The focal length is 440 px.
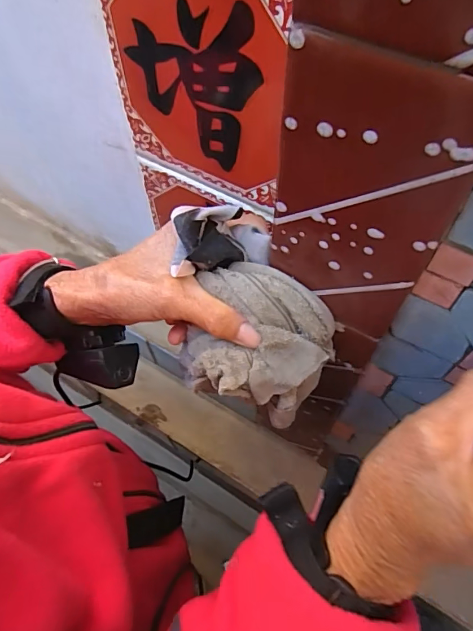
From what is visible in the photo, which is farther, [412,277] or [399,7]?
[412,277]

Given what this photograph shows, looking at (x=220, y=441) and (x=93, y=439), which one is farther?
(x=220, y=441)

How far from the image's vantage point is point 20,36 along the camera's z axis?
323 mm

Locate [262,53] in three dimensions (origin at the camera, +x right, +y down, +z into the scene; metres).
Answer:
(0.013, -0.133, 0.226)

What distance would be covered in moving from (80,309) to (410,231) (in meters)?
0.197

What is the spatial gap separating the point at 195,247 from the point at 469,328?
142mm

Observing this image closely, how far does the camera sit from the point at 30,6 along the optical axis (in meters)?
0.296

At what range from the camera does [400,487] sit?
0.184m

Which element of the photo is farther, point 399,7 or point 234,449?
point 234,449

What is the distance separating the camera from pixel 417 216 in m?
0.170

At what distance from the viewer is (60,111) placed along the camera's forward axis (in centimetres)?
37.2

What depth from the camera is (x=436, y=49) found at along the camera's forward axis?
12.3 cm

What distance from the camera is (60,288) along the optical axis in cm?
28.0

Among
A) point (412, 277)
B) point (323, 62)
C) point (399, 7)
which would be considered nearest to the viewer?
point (399, 7)

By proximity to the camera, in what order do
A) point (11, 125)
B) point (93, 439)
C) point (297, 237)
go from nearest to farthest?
point (297, 237) < point (93, 439) < point (11, 125)

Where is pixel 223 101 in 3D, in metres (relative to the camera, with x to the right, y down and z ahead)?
(-0.008, -0.127, 0.262)

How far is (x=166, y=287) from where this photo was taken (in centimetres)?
25.5

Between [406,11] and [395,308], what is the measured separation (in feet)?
0.448

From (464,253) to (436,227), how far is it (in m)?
0.019

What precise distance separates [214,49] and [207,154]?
0.244 feet

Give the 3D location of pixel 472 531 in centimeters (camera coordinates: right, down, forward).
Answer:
(8.2, 7.6, 15.5)

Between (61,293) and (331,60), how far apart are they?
208 mm

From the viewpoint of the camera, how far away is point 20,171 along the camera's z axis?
525 mm
